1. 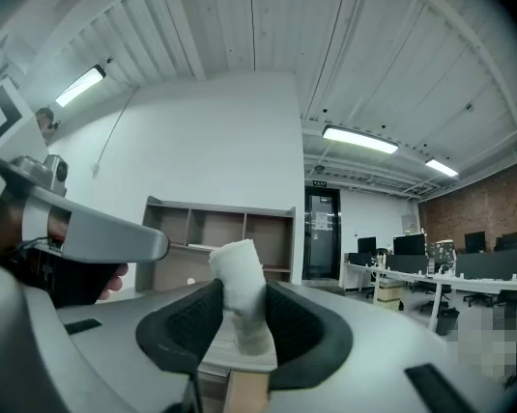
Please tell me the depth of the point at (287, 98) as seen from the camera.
1.14 m.
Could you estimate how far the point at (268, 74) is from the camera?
1.24 m.
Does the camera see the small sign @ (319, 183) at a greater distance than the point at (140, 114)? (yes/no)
Yes.
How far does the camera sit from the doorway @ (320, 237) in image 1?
3.58 m.
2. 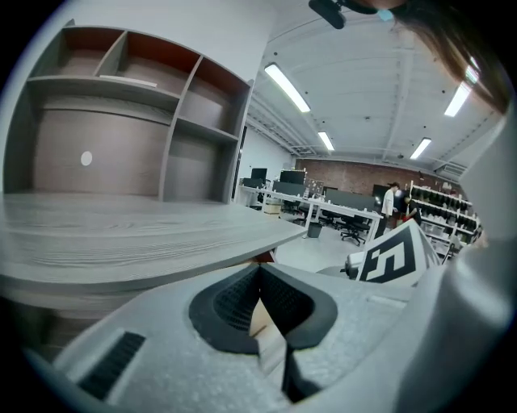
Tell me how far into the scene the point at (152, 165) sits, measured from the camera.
0.36 m.
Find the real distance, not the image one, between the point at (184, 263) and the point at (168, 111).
0.54 m.
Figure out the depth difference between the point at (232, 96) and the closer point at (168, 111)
0.16 m.
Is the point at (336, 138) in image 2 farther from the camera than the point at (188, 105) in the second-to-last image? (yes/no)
Yes.
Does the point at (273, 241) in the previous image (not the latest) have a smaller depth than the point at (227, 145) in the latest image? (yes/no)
No.
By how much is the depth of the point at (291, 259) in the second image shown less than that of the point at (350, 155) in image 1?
1.04 m.
